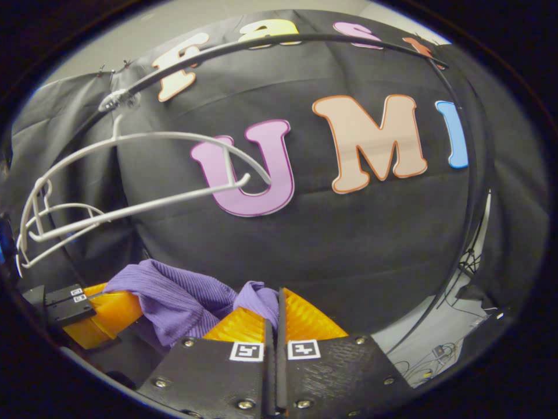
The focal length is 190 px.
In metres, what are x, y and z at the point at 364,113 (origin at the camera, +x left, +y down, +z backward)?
(-0.232, -0.296, -0.401)

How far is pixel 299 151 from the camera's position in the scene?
0.478 metres

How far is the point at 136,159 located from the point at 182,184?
0.229m

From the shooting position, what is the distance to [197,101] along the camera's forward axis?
1.452ft

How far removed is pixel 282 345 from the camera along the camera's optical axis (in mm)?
66

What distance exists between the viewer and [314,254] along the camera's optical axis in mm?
572

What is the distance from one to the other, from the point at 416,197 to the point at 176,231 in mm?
797

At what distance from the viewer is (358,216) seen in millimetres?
521

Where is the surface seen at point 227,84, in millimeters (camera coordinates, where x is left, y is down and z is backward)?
(150, -431, -422)

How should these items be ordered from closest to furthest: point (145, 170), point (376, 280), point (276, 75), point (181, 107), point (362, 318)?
point (276, 75), point (181, 107), point (145, 170), point (376, 280), point (362, 318)

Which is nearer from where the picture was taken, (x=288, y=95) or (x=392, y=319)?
(x=288, y=95)

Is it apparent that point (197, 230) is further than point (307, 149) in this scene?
Yes

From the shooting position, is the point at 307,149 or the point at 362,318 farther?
the point at 362,318

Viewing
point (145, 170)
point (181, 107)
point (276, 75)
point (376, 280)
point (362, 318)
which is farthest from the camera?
point (362, 318)

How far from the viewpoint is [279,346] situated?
2.59 inches

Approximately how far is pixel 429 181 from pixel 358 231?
1.067ft

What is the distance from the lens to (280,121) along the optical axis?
0.451m

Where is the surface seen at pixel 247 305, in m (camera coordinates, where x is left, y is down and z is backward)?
(0.020, 0.073, -0.108)

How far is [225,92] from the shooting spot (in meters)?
0.433

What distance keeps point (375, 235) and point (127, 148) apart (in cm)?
91.4

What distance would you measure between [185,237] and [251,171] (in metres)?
0.327

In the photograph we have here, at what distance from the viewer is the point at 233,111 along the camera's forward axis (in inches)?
17.89

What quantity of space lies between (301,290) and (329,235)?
0.264 m
